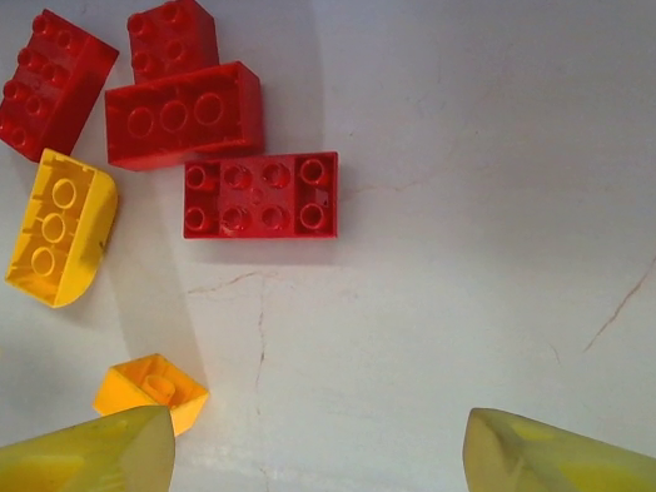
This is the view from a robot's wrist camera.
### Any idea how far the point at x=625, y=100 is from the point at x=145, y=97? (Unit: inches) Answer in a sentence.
The segment joining the point at x=625, y=100 and the point at x=145, y=97 has a length of 7.1 inches.

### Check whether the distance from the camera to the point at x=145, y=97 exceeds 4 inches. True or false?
true

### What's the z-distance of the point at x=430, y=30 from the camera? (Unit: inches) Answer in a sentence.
Measured from the camera, the point at x=430, y=30 is 7.5 inches away.

